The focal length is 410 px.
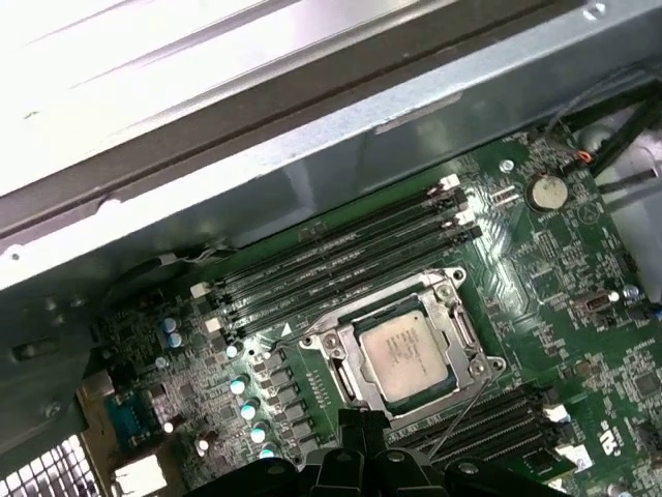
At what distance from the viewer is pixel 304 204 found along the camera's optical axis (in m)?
0.20

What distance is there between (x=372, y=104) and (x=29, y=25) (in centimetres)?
30.1

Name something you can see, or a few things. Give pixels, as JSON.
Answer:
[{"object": "thin wire lever", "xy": [459, 419]}]

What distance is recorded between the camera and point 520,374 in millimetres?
233

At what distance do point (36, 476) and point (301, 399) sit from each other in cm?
12.4

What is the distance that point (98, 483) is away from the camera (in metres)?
0.20

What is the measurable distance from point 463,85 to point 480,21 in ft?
0.05

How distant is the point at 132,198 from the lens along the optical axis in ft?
0.29

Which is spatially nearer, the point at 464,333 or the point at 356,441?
the point at 356,441

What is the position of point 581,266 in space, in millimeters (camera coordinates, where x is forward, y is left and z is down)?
(235, -146, 7)

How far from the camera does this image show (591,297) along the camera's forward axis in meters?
0.22

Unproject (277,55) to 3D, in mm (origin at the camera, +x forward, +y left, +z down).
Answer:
(267, 34, -130)

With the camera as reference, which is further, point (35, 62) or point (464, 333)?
point (35, 62)

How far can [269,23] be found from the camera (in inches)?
10.54

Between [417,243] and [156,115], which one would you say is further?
[156,115]

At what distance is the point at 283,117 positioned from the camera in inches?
3.51

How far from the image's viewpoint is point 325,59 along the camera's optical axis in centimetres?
8.8

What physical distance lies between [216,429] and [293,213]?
0.430 ft
